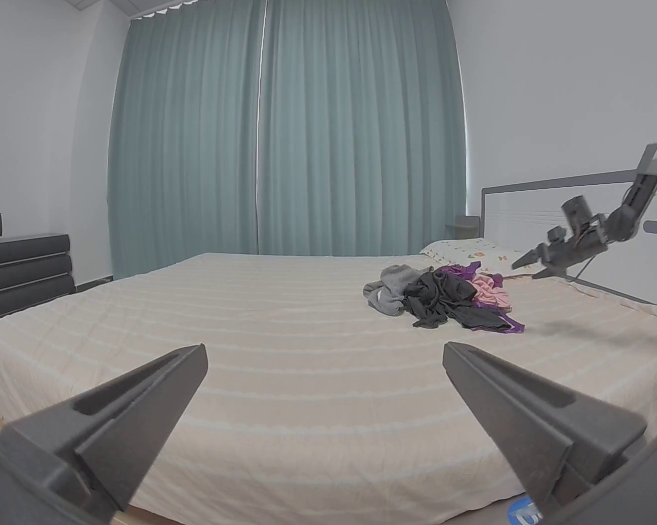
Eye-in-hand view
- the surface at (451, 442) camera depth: 31.4 centimetres
